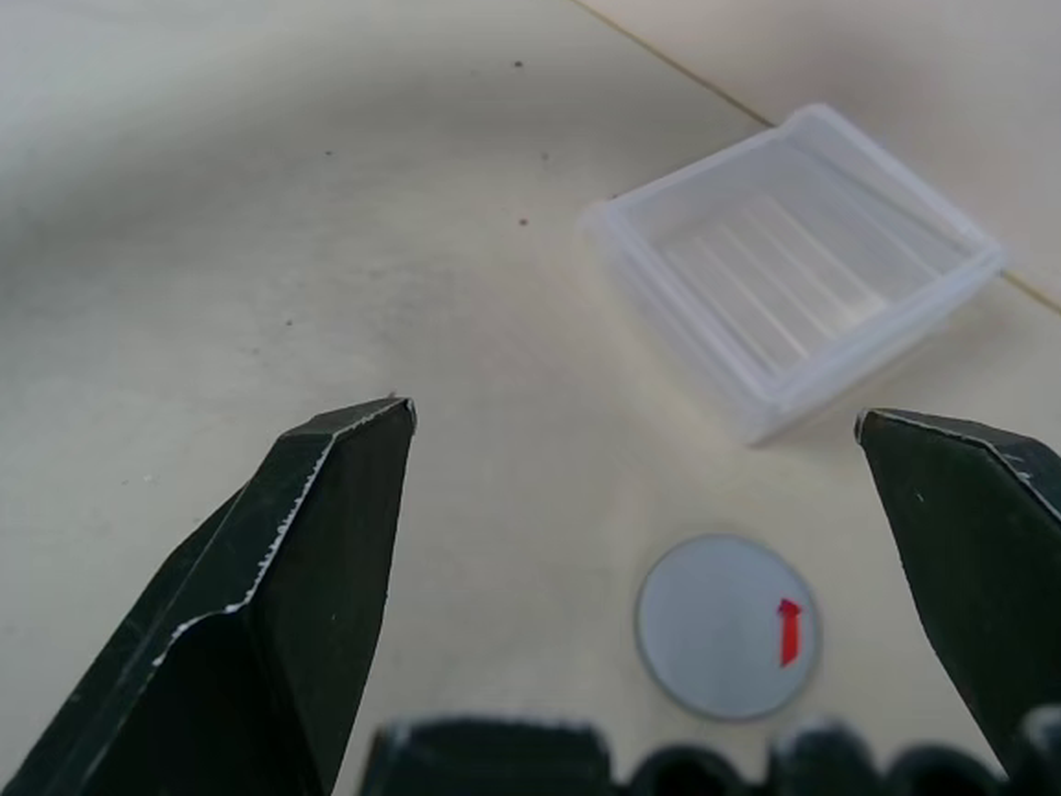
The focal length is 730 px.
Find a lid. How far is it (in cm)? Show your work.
Location: (730, 625)
Edges: (659, 559), (795, 696)
Size in the image = √((795 - 659)² + (696 - 559)²) = 193 px
Physical size ≈ 4.5 cm
Depth = focal length · physical size / size in the image = 730 · 4.5 / 193 = 17.0 cm
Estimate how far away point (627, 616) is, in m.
0.184
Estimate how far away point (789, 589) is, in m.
0.188
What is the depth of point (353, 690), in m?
0.076
